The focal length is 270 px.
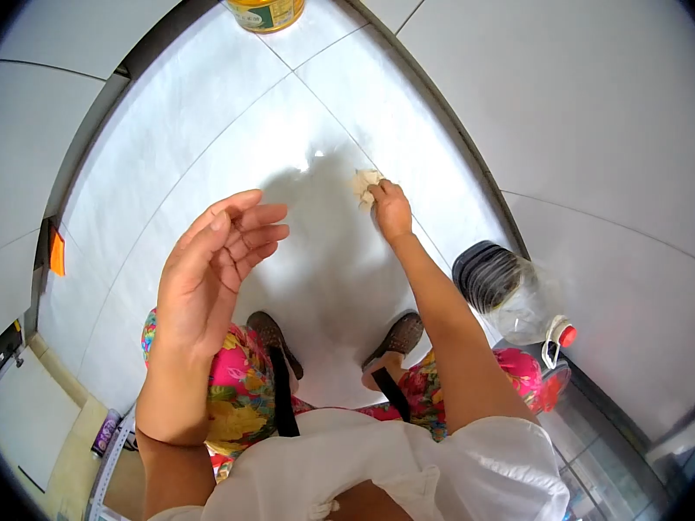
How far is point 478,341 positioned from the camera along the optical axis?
0.32 m

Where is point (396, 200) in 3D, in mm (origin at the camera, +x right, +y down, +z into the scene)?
(95, -116, 503)

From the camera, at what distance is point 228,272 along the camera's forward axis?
22.7 centimetres

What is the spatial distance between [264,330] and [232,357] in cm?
32.0

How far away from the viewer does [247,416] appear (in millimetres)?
318

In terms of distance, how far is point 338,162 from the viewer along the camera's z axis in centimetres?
55.1

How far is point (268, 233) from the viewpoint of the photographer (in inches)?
9.02

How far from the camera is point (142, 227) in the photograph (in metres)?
0.53

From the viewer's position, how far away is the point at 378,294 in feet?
2.18

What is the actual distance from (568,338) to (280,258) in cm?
65.0

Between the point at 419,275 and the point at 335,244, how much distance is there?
0.24 m

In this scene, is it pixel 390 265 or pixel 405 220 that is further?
pixel 390 265

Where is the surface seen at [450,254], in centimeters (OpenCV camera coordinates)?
(26.9, -1.5, 66.3)

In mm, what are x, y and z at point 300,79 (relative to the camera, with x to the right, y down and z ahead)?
(-104, -391, 477)

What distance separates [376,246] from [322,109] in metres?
0.34

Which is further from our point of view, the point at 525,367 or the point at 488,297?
the point at 488,297

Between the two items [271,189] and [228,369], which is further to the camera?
[271,189]

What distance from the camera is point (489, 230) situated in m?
0.66

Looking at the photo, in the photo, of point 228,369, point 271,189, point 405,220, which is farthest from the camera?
point 271,189

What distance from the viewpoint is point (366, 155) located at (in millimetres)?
551

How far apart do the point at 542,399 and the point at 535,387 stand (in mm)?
427

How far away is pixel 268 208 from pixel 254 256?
5.4cm

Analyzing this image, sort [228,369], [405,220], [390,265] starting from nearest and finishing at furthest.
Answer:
[228,369]
[405,220]
[390,265]
